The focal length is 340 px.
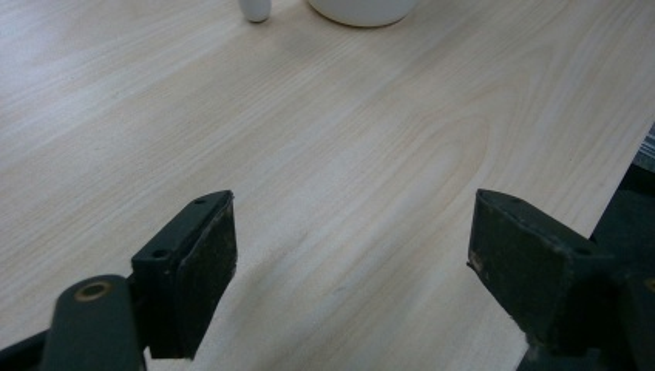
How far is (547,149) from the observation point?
0.156 m

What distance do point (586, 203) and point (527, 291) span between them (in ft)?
0.310

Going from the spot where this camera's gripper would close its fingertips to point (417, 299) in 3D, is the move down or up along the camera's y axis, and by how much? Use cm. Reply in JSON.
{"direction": "down", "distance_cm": 3.3}

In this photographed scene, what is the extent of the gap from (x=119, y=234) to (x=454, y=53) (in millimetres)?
186

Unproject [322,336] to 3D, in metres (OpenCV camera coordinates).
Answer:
(-0.002, 0.050, 0.111)

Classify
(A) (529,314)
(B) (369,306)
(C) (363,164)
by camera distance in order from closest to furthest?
(A) (529,314)
(B) (369,306)
(C) (363,164)

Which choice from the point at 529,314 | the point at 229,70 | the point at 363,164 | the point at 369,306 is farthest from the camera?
the point at 229,70

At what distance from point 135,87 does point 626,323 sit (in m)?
0.193

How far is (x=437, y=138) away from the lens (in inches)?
6.13

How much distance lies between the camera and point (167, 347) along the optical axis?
2.55 inches

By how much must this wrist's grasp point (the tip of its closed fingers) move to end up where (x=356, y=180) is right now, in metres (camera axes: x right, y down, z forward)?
(0.002, -0.010, 0.029)

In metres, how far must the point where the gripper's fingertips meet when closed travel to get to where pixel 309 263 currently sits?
0.028

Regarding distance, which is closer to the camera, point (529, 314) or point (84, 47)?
point (529, 314)

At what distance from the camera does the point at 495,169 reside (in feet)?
0.488

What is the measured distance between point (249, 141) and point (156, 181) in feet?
0.136

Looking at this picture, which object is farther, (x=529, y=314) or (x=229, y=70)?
(x=229, y=70)

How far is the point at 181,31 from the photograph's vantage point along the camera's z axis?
18.5 cm

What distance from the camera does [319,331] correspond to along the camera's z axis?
0.366 ft

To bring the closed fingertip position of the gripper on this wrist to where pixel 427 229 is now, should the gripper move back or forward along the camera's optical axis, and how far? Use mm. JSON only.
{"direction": "forward", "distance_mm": 19}

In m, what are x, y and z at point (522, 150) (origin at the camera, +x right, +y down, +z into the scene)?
(0.091, -0.016, 0.155)

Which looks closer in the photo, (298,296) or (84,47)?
(298,296)

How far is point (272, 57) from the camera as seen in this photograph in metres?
0.177

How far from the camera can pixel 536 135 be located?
16.0 cm

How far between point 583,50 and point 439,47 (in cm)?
8.6

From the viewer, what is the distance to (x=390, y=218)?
0.134 meters

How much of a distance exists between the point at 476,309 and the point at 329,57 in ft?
0.453

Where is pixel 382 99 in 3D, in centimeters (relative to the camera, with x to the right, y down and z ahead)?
(2.7, -4.3, 16.6)
